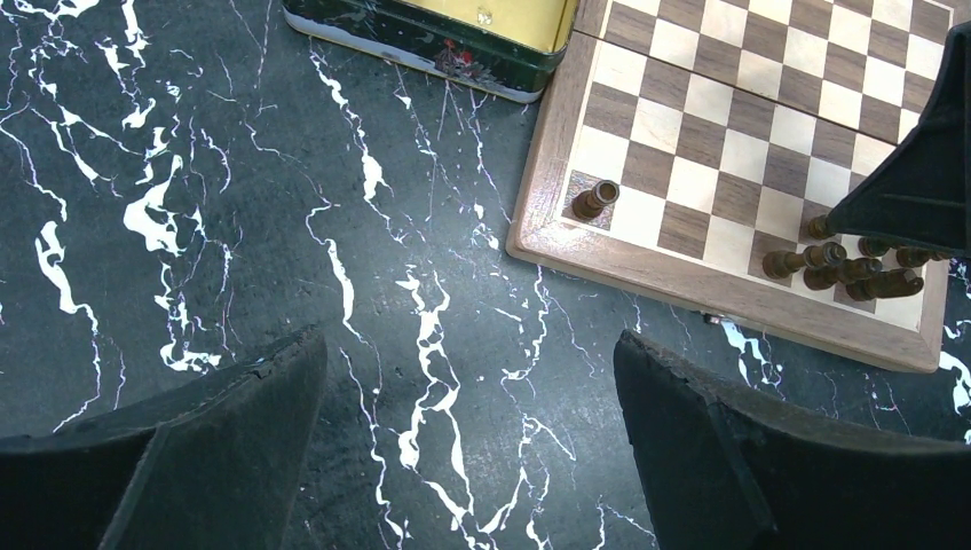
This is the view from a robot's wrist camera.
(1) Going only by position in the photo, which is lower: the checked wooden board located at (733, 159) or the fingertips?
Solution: the fingertips
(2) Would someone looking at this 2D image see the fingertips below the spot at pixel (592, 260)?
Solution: yes
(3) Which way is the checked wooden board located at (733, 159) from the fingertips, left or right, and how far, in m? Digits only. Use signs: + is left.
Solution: -0.164
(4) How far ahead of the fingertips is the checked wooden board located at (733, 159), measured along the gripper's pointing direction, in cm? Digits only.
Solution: 17.5
